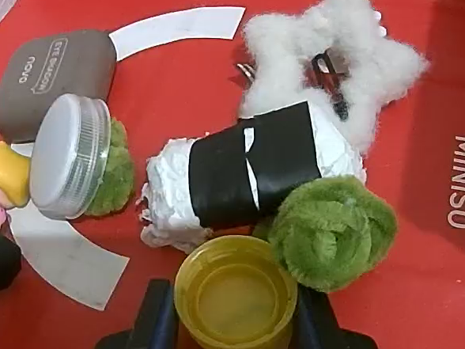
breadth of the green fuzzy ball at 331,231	0.027 metres
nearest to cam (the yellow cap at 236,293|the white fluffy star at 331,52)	the yellow cap
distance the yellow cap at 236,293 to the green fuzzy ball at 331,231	0.031 metres
